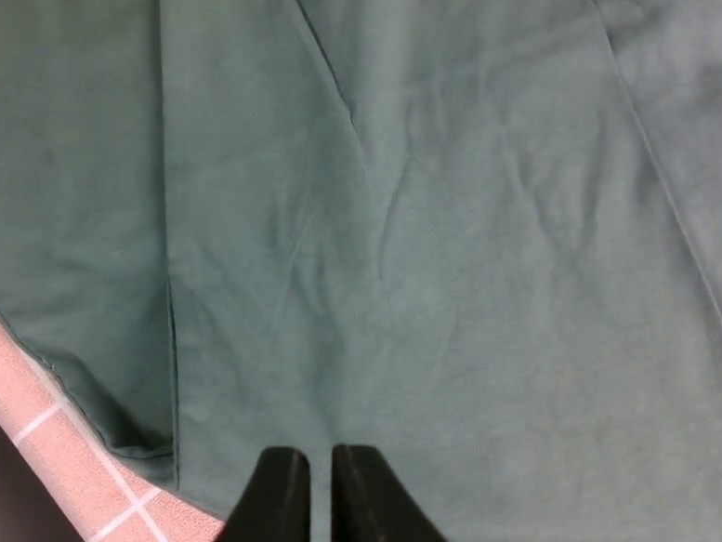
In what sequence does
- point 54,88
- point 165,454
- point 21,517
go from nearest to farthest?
point 165,454 < point 54,88 < point 21,517

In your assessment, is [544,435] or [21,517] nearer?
[544,435]

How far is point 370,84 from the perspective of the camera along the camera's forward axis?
0.33 metres

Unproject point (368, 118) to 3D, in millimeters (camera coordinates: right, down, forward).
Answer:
(3, -58, 323)

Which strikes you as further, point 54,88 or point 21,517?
point 21,517

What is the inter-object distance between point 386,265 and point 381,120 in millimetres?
56

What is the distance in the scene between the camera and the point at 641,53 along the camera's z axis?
32.8 cm

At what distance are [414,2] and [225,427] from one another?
6.92 inches

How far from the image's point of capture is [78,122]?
327mm

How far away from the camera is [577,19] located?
1.076ft

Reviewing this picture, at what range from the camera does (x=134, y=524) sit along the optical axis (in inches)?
12.30

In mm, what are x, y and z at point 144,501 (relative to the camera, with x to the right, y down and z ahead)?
(-82, 88, 313)

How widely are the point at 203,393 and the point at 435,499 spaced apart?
92 millimetres

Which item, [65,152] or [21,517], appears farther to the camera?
[21,517]

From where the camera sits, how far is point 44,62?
0.33 metres

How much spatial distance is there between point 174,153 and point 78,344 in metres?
0.08

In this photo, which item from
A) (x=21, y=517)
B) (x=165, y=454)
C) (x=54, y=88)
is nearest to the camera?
(x=165, y=454)

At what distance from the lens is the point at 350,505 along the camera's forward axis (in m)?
0.10

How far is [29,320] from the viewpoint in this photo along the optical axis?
0.32 meters

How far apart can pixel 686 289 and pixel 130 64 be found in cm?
22.7

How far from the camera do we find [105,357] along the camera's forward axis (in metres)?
0.31

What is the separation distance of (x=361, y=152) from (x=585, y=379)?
11.7 centimetres

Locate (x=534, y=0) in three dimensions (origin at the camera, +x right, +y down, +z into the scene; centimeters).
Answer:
(6.5, -10.2, 32.9)
